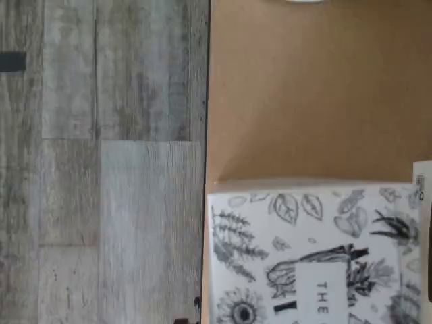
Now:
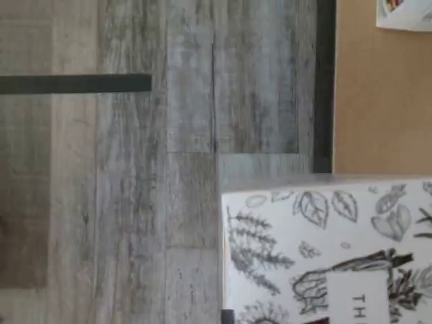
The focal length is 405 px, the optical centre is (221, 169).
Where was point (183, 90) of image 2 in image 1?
[62, 69]
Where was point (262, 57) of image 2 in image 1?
[151, 34]
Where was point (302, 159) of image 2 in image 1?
[194, 147]
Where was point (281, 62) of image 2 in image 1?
[172, 40]
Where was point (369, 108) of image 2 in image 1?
[244, 86]
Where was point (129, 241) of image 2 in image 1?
out of view
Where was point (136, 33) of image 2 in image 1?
[11, 7]
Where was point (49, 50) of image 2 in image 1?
out of view
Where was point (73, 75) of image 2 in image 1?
out of view
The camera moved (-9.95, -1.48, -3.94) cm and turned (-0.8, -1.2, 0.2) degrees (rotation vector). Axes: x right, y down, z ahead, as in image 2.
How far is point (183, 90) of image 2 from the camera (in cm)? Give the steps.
Same point in image 1: (62, 69)
Lens distortion: small
Corrected for the turn = (62, 69) rotated by (0.8, 1.2, -0.2) degrees = (71, 64)
Disparity in x = 71 − 183 = -112 px
Pixels from centre = 71 − 221 = -150 px
Depth = (focal length × move right − pixels from centre × move ahead) ÷ disparity = (405 × (-9.95) − (-150) × (-3.94)) ÷ (-112) = (-4029.75 − 591) ÷ (-112) = -4620.75 ÷ (-112) = 41.3 cm
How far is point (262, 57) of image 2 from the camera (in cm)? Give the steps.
Same point in image 1: (151, 34)
Lens distortion: small
Corrected for the turn = (151, 34) rotated by (0.8, 1.2, -0.2) degrees = (159, 28)
Disparity in x = 159 − 262 = -103 px
Pixels from centre = 159 − 221 = -62 px
Depth = (focal length × move right − pixels from centre × move ahead) ÷ disparity = (405 × (-9.95) − (-62) × (-3.94)) ÷ (-103) = (-4029.75 − 244.28) ÷ (-103) = -4274.03 ÷ (-103) = 41.5 cm
